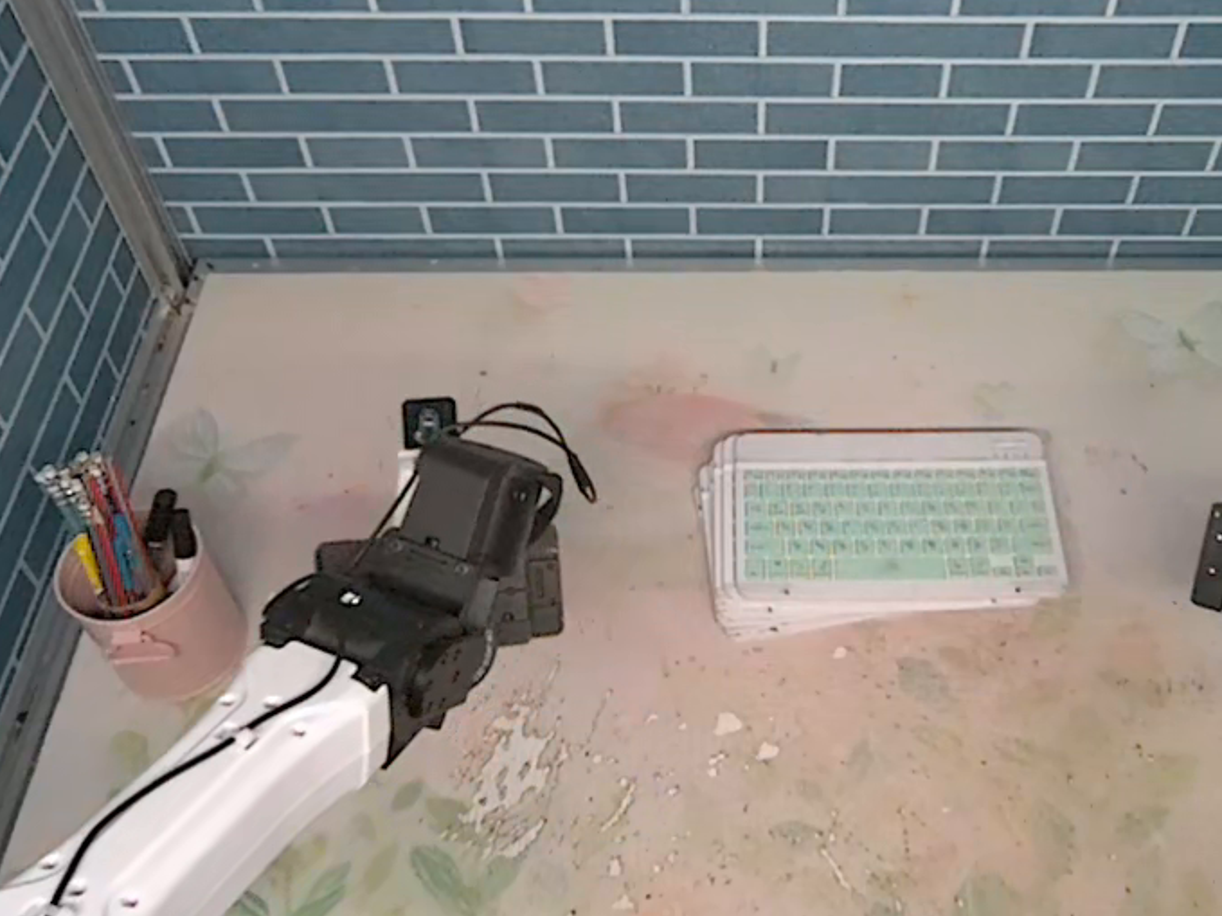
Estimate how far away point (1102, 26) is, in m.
1.075
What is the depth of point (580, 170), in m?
1.191
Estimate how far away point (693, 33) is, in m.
1.062
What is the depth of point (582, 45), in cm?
108.6
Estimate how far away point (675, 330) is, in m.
1.202
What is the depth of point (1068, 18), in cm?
105.3
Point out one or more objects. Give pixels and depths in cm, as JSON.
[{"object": "green key keyboard", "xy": [816, 517], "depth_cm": 102.3}, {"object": "white key keyboard", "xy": [742, 619], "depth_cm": 98.6}]
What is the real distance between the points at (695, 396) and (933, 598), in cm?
28.3
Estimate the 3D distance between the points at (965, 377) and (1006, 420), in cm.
6.4
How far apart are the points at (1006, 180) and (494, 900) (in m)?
0.737
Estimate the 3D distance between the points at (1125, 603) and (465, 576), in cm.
56.9
